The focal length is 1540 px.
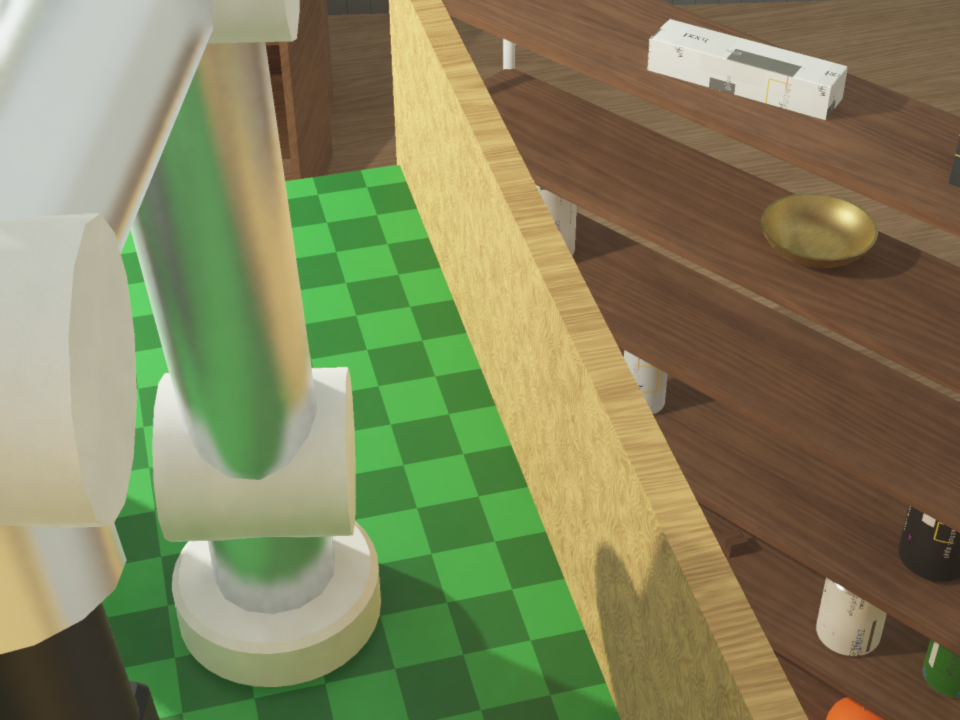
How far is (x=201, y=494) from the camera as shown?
0.730m

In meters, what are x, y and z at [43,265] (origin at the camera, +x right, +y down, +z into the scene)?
(-0.108, -0.023, 0.382)

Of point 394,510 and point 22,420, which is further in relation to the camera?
point 394,510

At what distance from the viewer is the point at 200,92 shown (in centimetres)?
53.3

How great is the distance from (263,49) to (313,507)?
259 mm

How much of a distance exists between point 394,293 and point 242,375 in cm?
40.3

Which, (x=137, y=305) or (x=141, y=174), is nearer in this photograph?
(x=141, y=174)

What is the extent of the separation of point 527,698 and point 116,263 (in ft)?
1.437

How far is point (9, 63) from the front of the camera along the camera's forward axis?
0.431 metres

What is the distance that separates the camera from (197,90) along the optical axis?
1.743 ft

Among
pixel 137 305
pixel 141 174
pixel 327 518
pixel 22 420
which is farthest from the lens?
pixel 137 305

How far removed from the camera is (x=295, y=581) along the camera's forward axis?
2.585ft

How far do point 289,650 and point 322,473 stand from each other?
0.112 meters

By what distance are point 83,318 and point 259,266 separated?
0.747 ft

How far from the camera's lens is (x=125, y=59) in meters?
0.446

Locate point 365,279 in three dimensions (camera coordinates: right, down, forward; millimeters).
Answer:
(-80, -56, 1072)

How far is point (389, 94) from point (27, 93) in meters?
2.698

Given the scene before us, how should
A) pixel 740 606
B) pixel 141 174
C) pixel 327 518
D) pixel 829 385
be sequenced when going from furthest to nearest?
pixel 829 385 → pixel 327 518 → pixel 740 606 → pixel 141 174

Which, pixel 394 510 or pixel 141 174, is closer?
pixel 141 174

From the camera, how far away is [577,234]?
6.148ft

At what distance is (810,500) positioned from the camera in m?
1.754

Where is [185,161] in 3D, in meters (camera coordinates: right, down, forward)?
(-0.106, -0.072, 0.556)

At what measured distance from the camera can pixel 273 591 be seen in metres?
0.788
